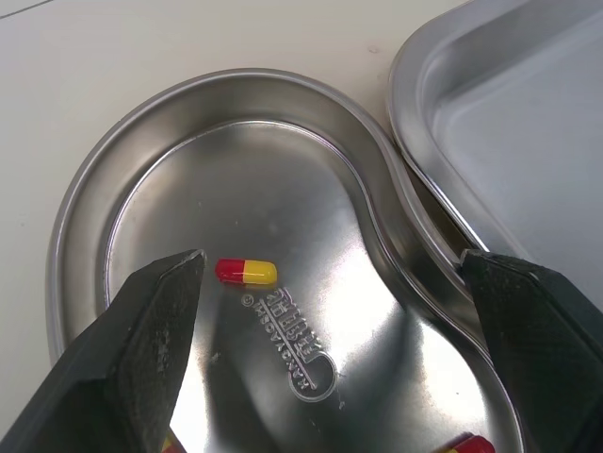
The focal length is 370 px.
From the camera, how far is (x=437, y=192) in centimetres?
11.3

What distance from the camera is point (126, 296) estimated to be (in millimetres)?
69

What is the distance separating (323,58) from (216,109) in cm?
6.0

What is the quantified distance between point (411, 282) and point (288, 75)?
0.083 meters

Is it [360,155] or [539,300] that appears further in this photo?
[360,155]

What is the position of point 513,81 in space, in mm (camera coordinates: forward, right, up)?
(156, 87, 60)

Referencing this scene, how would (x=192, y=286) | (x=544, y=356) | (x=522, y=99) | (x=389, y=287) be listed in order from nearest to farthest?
1. (x=544, y=356)
2. (x=192, y=286)
3. (x=389, y=287)
4. (x=522, y=99)

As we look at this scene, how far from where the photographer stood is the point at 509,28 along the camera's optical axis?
0.470 feet

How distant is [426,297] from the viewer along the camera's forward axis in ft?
0.390

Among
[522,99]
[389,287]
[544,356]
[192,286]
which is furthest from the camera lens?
[522,99]

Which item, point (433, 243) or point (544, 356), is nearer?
point (544, 356)

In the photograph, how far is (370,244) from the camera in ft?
0.418

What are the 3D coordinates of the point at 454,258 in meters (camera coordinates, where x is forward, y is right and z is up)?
(0.106, 0.042, -0.010)

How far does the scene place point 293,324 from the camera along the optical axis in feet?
0.380

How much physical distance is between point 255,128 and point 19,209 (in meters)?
0.097

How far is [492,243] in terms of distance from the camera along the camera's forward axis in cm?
10.6

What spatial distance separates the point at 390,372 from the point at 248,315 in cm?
4.7

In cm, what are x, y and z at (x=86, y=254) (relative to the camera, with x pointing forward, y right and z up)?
(11.7, -7.0, -1.0)

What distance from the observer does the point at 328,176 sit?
13.9 cm

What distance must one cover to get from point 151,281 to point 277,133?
3.43 inches

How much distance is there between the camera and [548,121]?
150mm

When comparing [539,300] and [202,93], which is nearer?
[539,300]

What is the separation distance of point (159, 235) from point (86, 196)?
0.026 meters
